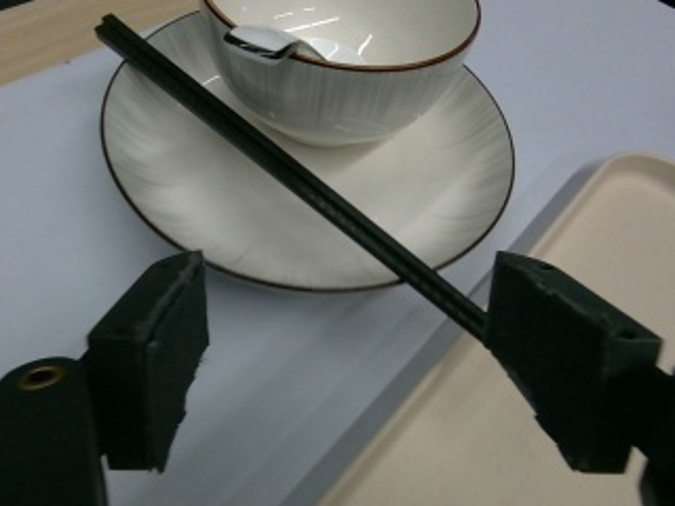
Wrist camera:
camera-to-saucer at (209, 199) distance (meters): 0.199
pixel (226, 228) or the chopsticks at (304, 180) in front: chopsticks at (304, 180)
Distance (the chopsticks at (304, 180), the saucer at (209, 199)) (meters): 0.057
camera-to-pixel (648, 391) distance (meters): 0.072
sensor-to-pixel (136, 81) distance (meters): 0.201
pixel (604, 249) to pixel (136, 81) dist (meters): 0.235
